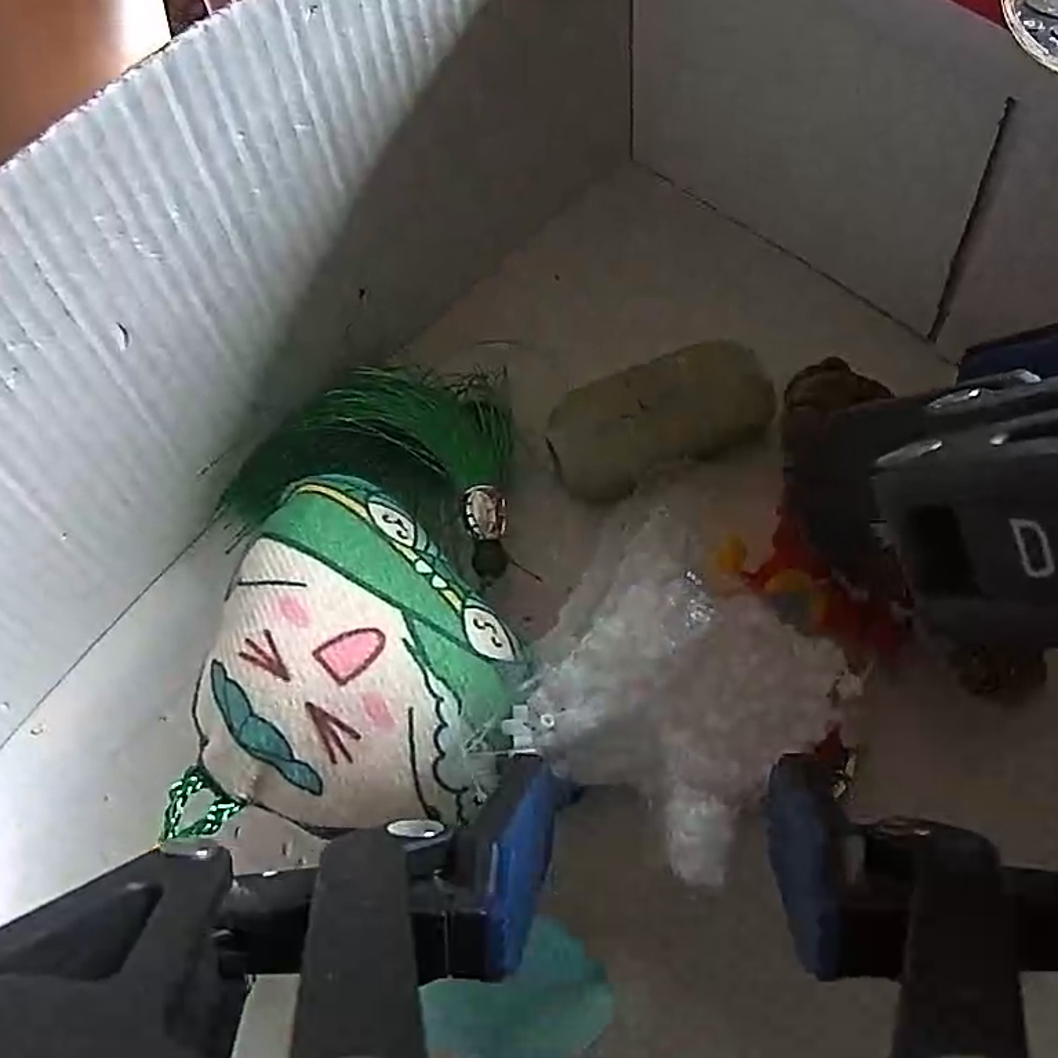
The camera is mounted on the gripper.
Can I get the width of the grey-green case at 660,415? Answer in a sentence.
Answer: The grey-green case at 660,415 is approximately 1.0 inches in width.
Estimate how far from the lens the green-haired face plush at 342,636 is. Answer in a sentence.
Answer: The camera sees the green-haired face plush at 342,636 at a depth of 6.6 inches.
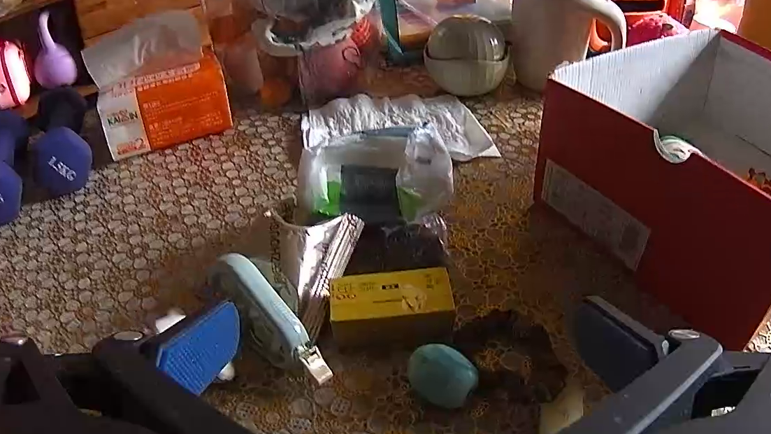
Can I get the width of the lidded bowl at 470,50? Answer in a sentence.
Answer: The lidded bowl at 470,50 is approximately 3.6 inches in width.
Estimate how far from the lens the red cardboard box at 594,200 is. Answer in a sentence.
Answer: The camera sees the red cardboard box at 594,200 at a depth of 13.6 inches.
